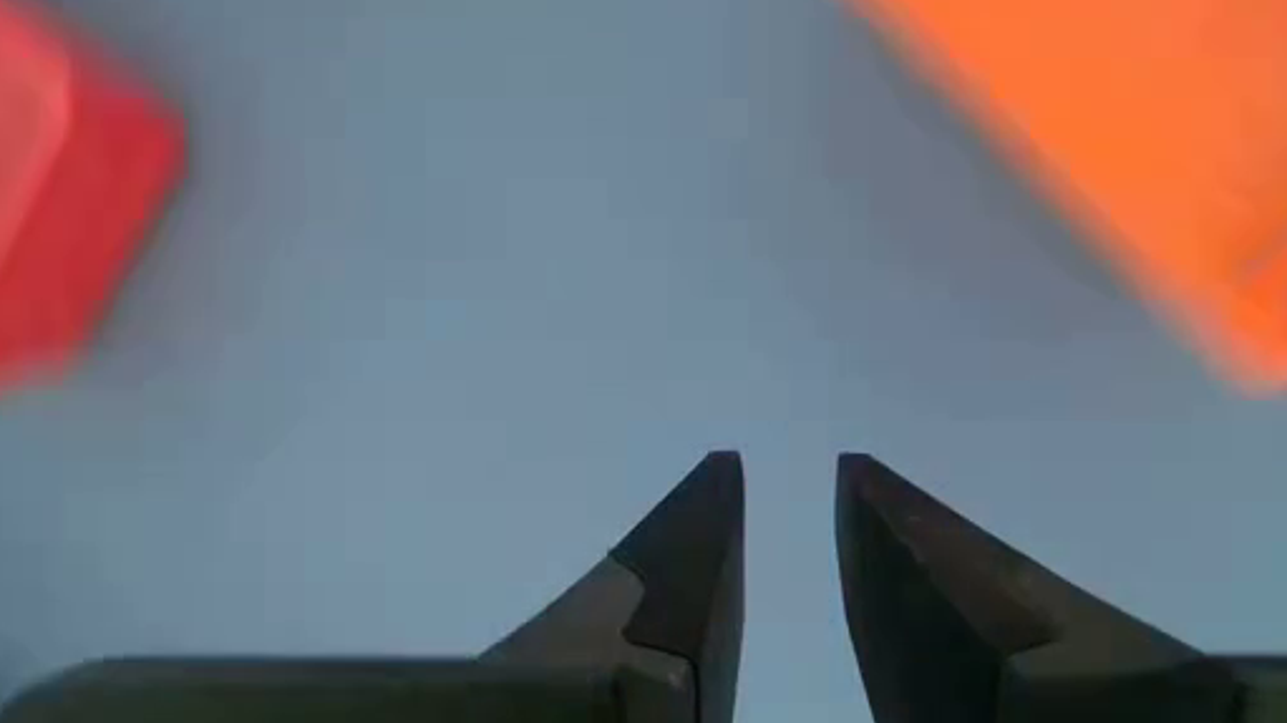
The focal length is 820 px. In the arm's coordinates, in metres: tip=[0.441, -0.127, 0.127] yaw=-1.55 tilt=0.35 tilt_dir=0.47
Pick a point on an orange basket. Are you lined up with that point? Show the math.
Orange basket: at (1230, 61)
Going straight down, the gripper lands at: (821, 408)
Gap right in the image ≈ 0.106 m
Gap up in the image ≈ 0.094 m
Image right, in the arm's axes = (cos(yaw), sin(yaw)) = (cos(-1.55), sin(-1.55)) = (0.021, -1.000)
Image up, in the arm's axes = (-sin(yaw), cos(yaw)) = (1.000, 0.021)
Move = gap right × image right + gap up × image up = 0.106 × (0.021, -1.000) + 0.094 × (1.000, 0.021) = (0.096, -0.104) m
Target = tip + move = (0.441, -0.127) + (0.096, -0.104) = (0.537, -0.231) m
Distance to move = √(0.096² + (-0.104)²) = 0.142 m
Lined up (within 0.02 m)? 0.142 ≥ 0.02, so no
